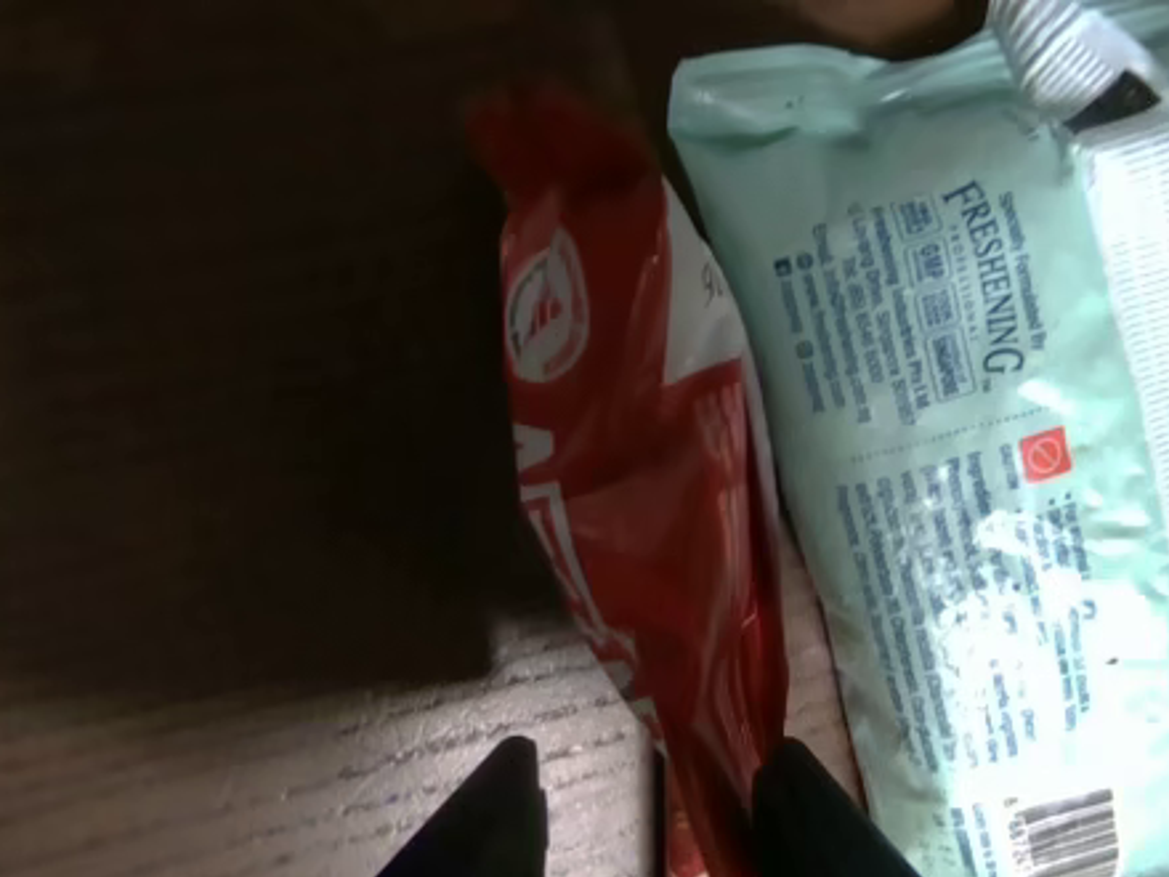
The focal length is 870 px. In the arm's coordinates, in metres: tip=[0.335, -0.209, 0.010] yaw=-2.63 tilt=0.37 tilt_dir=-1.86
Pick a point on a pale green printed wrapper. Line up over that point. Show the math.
Pale green printed wrapper: pixel (875, 168)
Where the gripper would land: (594, 705)
Offset right in the picture ≈ 0.024 m
Offset up in the picture ≈ 0.066 m
Picture right, in the arm's axes = (cos(yaw), sin(yaw)) = (cos(-2.63), sin(-2.63)) = (-0.872, -0.490)
Picture up, in the arm's axes = (-sin(yaw), cos(yaw)) = (0.490, -0.872)
Move = offset right × picture right + offset up × picture up = 0.024 × (-0.872, -0.490) + 0.066 × (0.490, -0.872) = (0.011, -0.069) m
Goal = tip + move = (0.335, -0.209) + (0.011, -0.069) = (0.346, -0.278) m
Length of the move = √(0.011² + (-0.069)²) = 0.070 m
Lined up before moving (within 0.02 m)? 0.070 ≥ 0.02, so no
